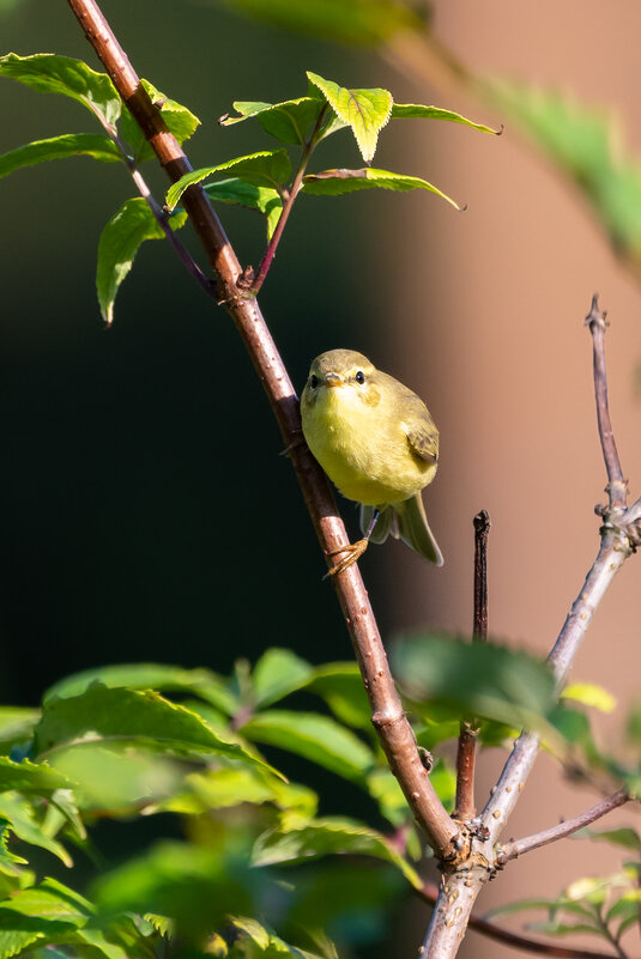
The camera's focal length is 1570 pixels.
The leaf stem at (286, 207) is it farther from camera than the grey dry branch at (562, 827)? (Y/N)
Y
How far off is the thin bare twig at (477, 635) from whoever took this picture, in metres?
0.489 metres
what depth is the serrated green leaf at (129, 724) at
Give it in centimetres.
56.1 centimetres
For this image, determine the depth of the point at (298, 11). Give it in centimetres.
30.2 centimetres
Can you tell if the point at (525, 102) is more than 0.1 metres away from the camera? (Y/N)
Y
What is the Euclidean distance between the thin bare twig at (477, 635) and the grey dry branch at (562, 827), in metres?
0.079 metres
